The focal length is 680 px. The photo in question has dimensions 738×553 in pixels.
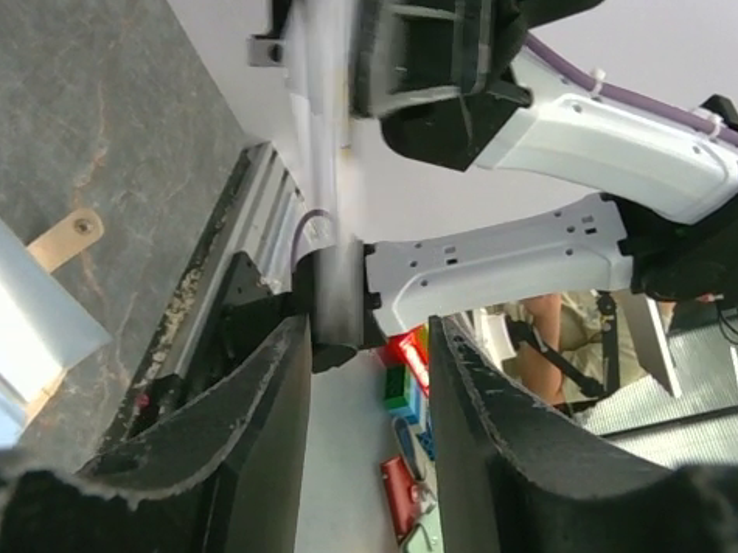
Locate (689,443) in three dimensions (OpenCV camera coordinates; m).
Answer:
(2.000, 1.040, 4.208)

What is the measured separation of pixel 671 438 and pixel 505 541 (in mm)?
4698

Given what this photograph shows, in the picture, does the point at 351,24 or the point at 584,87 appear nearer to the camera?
the point at 351,24

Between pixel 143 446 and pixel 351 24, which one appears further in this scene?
pixel 351 24

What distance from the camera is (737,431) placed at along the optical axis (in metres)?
4.127

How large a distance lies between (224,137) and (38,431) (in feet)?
1.307

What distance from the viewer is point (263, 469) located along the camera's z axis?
0.084 metres

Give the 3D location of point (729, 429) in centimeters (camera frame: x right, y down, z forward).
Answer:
(222.6, 94.2, 414.7)

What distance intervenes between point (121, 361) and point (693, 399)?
4.435 m

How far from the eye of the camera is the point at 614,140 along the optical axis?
1.243 ft

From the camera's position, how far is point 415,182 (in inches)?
33.00

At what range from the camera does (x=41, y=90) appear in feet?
1.510

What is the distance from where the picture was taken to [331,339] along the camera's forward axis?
0.511m

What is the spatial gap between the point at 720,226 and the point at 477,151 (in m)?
0.185

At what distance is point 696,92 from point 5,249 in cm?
69.4

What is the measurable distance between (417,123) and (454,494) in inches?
9.74

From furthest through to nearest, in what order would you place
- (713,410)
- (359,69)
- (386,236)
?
1. (713,410)
2. (386,236)
3. (359,69)

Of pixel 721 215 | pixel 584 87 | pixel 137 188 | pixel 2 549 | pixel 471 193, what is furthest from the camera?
pixel 471 193

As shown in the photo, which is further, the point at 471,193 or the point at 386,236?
the point at 386,236

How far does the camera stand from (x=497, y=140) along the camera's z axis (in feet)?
1.194

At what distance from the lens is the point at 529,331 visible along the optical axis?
1625mm

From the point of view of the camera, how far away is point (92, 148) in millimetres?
497

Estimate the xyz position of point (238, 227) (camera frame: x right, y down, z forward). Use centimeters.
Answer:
(-13.0, -5.0, 67.4)
